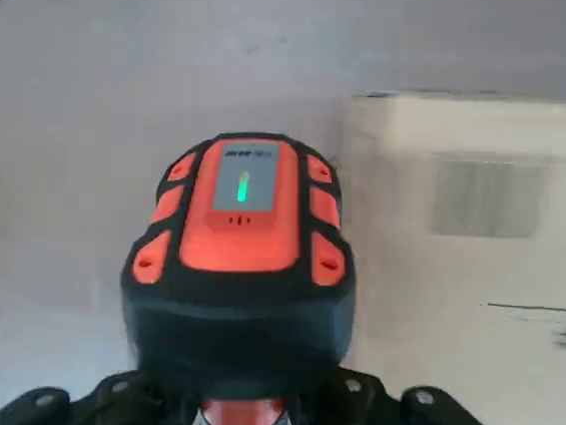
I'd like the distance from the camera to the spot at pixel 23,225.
0.474m

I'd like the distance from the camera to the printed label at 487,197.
0.195m

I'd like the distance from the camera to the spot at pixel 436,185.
0.196m

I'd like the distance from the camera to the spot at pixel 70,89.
0.424m

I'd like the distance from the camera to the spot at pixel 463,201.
0.196m

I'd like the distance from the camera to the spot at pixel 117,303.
0.497m

